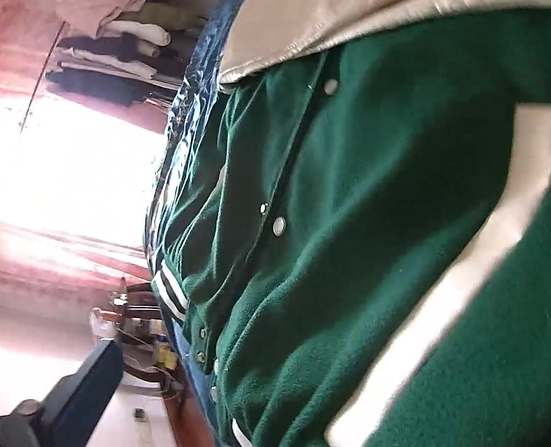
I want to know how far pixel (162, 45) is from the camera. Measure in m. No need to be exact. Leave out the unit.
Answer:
1.41
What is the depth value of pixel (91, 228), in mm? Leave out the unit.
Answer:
2093
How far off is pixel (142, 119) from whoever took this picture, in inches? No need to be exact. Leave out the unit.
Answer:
66
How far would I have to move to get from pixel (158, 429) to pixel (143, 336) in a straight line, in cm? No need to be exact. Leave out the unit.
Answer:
70
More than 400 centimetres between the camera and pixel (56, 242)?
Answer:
nope
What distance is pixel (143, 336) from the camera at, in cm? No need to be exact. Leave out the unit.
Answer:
186
